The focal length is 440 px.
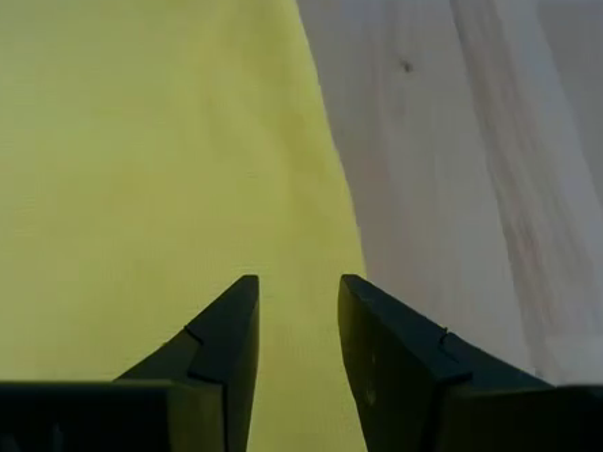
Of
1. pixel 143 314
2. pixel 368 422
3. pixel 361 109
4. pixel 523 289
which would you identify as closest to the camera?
pixel 368 422

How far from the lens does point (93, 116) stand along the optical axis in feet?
0.588

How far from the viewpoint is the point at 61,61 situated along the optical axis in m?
0.187

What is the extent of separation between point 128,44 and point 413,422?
0.652 ft

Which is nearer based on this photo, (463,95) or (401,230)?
(401,230)

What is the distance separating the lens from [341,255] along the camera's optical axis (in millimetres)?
173

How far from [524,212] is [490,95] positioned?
0.062 metres

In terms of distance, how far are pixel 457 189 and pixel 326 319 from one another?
82 millimetres

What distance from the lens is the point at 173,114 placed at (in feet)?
0.612

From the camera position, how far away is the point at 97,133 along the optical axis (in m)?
0.176

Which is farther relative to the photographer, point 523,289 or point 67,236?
point 523,289

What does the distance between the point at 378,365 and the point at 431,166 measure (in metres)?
0.137

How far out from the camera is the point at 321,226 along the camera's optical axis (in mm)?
176

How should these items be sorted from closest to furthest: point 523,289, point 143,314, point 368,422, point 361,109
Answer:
point 368,422 < point 143,314 < point 523,289 < point 361,109

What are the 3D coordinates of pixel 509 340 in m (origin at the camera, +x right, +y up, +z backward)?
(0.076, -0.042, -0.170)

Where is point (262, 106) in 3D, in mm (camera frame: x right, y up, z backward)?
(-18, 53, -196)

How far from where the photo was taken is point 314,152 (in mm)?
190

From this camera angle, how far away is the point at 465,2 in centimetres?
24.4

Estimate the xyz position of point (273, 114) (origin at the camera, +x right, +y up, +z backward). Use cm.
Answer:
(-1.3, 4.9, -19.5)

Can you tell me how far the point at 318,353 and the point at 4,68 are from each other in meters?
0.181

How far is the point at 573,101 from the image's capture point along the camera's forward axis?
226 mm

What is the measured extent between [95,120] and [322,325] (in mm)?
126

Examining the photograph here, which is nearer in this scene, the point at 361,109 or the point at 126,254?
the point at 126,254
